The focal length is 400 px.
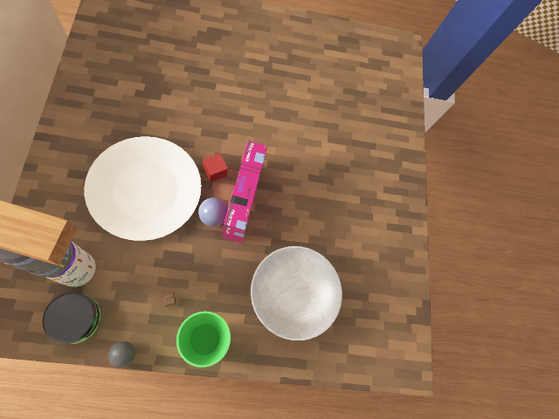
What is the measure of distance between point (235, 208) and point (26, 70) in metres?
0.731

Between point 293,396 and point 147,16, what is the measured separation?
140.3 cm

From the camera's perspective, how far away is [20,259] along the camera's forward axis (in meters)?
0.489

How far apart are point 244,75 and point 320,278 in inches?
19.39

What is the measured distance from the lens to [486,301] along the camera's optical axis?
5.972 ft

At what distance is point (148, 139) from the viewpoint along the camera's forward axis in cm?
80.4

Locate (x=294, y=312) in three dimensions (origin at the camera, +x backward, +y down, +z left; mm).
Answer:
(-756, 196, -29)

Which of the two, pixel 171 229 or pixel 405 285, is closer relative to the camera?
pixel 171 229

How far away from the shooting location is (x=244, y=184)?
72.2cm

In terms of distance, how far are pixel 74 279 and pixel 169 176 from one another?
261 mm

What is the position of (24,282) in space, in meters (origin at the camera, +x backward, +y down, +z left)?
(-0.703, 0.130, 0.453)

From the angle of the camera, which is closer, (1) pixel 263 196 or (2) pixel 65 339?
(2) pixel 65 339

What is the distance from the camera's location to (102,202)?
758 millimetres

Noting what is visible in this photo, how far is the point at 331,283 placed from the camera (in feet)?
2.501

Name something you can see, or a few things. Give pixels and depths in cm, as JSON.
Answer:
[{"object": "cup", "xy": [203, 339], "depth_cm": 71.5}, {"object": "plate", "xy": [142, 188], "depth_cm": 78.6}, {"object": "block", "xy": [215, 168], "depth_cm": 78.9}, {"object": "box", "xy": [244, 192], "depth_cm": 71.7}]

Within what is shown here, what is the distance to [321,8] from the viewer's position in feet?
7.317

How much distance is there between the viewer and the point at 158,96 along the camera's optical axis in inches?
33.92

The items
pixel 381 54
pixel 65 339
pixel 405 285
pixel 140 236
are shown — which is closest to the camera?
pixel 65 339
